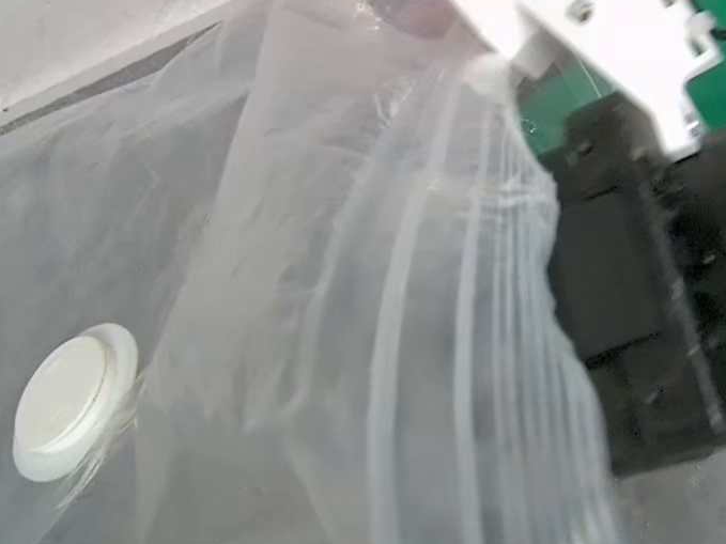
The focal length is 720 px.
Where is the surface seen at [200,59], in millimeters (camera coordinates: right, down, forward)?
(-108, -139, 503)

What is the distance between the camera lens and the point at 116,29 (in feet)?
1.735

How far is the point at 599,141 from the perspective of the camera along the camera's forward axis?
0.147 meters

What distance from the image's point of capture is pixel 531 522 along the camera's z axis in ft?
0.301

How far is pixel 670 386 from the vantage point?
0.437ft

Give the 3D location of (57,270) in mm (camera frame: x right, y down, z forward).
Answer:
(-158, -4, 418)

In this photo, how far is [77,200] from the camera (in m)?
0.444

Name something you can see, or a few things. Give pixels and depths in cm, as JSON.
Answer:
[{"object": "white valve", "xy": [74, 399], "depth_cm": 35.7}]

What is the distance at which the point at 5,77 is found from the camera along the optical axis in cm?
51.3

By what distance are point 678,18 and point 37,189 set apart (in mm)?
394

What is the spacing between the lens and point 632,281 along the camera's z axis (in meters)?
0.135

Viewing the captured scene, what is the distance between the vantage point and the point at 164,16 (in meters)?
0.538
